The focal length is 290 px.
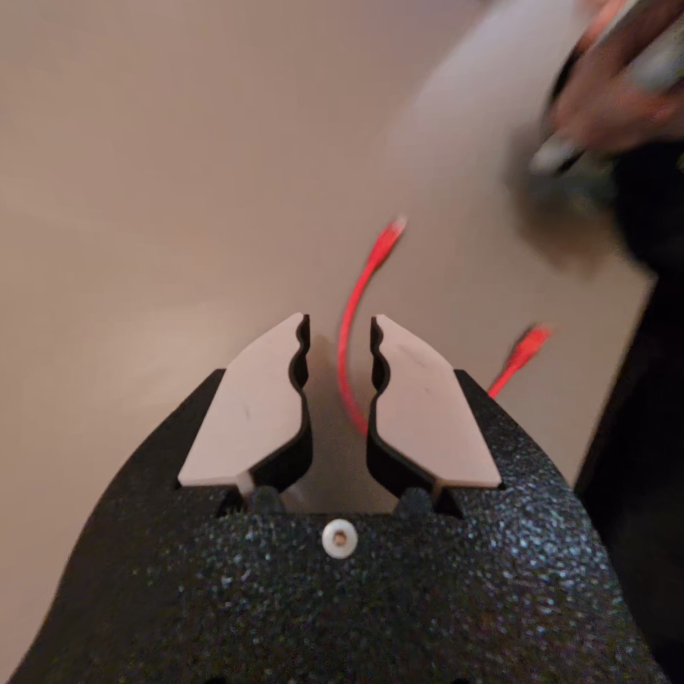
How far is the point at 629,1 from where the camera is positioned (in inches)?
4.63

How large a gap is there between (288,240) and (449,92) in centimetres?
18.8

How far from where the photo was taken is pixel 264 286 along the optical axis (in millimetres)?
186

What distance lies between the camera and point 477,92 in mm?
241

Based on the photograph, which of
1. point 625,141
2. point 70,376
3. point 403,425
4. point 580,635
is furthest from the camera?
point 625,141

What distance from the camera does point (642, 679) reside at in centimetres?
3.8

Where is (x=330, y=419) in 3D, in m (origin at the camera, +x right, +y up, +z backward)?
(-0.007, -0.050, -0.185)

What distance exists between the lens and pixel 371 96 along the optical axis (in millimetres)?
218

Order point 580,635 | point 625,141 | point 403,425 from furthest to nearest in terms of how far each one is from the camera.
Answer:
point 625,141 > point 403,425 > point 580,635

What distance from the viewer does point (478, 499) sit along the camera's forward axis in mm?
58

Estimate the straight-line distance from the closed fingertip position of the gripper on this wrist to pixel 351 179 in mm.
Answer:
125

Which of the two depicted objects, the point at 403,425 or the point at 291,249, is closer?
the point at 403,425

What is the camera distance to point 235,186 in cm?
18.9

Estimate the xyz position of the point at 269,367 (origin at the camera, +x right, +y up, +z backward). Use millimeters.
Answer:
(-24, -8, -93)

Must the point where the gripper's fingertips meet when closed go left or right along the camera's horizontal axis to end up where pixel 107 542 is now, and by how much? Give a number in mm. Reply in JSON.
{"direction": "left", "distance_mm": 42}

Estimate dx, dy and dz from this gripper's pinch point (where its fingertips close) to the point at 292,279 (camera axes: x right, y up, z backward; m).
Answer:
(-0.033, 0.031, -0.048)

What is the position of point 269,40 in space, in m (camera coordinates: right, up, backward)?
(-0.052, 0.216, -0.205)

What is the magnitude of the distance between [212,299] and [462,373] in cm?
15.2

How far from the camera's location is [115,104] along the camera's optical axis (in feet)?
0.586

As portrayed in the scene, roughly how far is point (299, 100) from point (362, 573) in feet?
0.872

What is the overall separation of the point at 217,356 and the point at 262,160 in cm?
13.5

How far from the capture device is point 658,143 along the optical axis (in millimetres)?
218

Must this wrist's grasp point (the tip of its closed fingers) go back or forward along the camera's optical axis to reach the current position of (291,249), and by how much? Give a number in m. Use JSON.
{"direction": "forward", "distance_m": 0.050}

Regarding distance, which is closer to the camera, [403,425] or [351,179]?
[403,425]

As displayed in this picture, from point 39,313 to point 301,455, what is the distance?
0.184 m

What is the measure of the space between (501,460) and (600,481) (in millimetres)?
260

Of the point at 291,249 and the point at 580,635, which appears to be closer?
the point at 580,635
